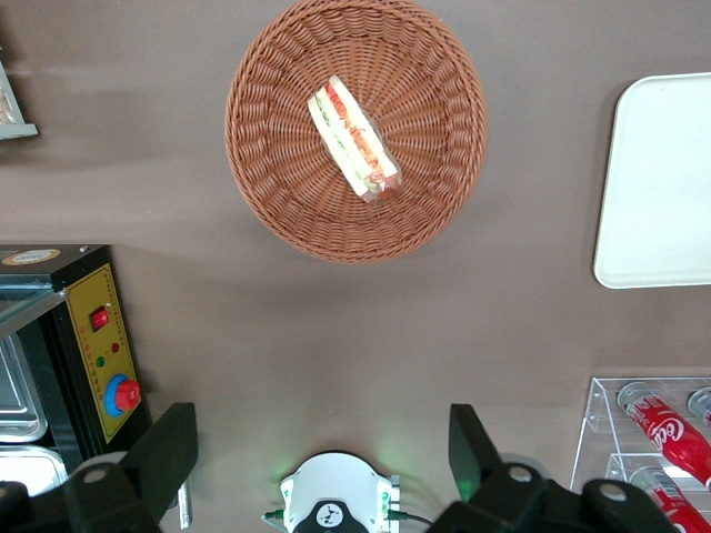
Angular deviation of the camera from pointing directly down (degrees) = 21
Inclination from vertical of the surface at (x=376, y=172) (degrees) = 60
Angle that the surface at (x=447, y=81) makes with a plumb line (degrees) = 26
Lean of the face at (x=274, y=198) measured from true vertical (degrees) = 31
